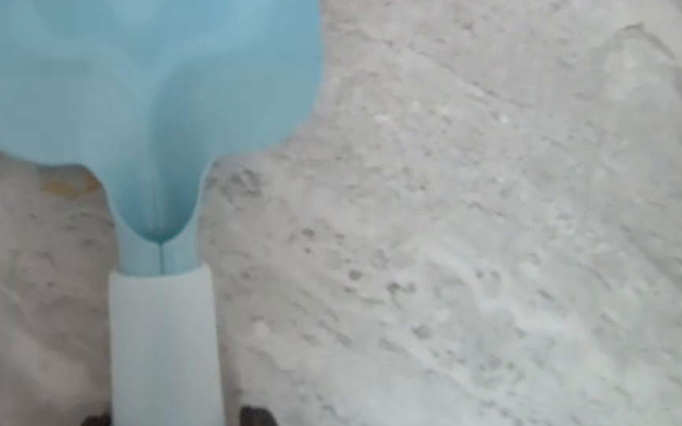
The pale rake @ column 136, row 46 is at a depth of 8.6cm.
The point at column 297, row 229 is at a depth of 10.6cm.
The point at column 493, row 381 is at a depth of 12.6cm.
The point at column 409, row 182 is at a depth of 11.4cm.
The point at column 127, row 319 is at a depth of 8.0cm.
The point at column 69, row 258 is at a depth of 8.9cm.
